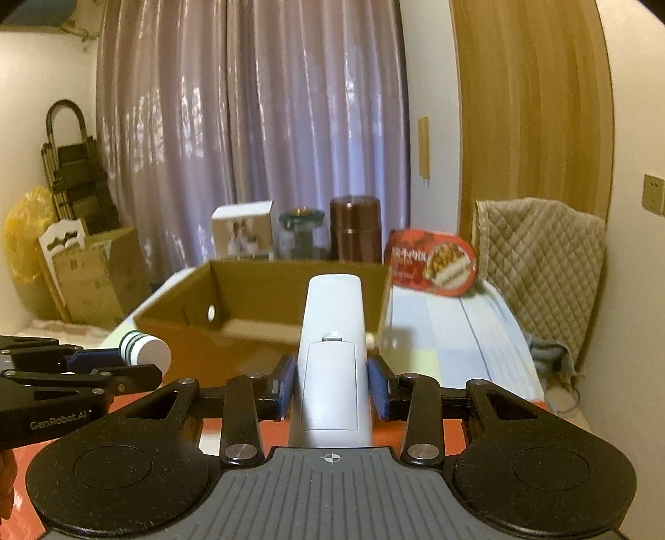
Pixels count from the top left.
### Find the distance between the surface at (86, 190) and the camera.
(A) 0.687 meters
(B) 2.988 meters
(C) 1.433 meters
C

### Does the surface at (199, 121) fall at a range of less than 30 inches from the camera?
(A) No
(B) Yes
A

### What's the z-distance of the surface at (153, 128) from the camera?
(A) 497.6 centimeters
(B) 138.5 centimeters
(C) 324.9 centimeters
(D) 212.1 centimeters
B

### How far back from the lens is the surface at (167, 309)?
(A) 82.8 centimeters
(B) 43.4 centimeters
B

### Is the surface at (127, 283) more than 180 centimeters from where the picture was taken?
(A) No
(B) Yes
A

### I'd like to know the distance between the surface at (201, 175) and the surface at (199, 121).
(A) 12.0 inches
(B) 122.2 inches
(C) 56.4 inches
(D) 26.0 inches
A

